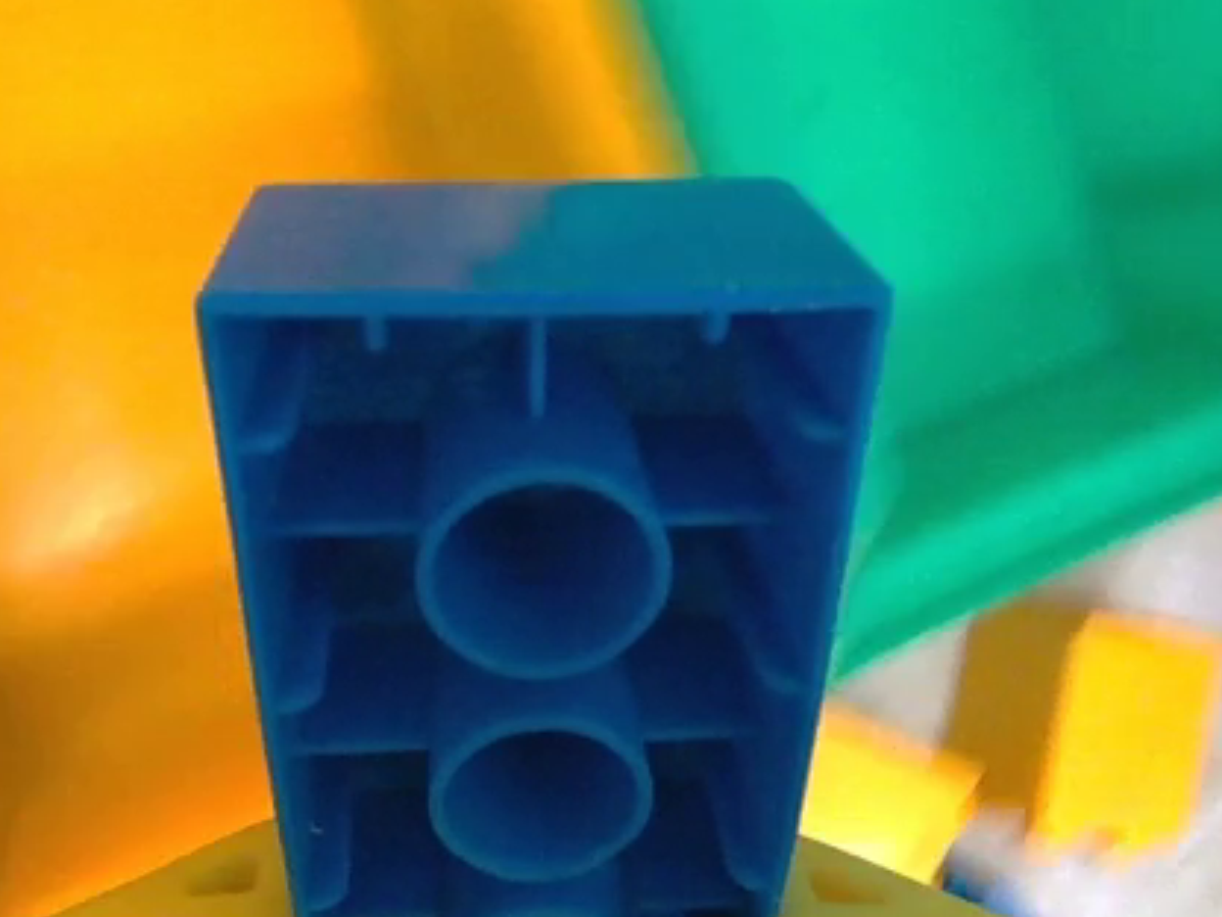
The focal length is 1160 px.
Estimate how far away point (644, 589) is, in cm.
6.2
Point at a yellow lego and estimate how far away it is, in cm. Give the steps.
Pixel: (1082, 715)
Edge pixels: (1054, 844), (1105, 611)
Size in pixels = √((1105 - 1054)² + (844 - 611)²) = 239 px
Actual size ≈ 4.3 cm
Depth = focal length × actual size / size in pixels = 1160 × 4.3 / 239 = 20.9 cm
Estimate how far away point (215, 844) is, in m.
0.085
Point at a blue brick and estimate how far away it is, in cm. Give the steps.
Pixel: (539, 424)
Edge pixels: (253, 662), (825, 653)
Size in pixels = √((825 - 253)² + (662 - 653)²) = 572 px
Actual size ≈ 3.1 cm
Depth = focal length × actual size / size in pixels = 1160 × 3.1 / 572 = 6.3 cm
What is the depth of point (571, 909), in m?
0.072
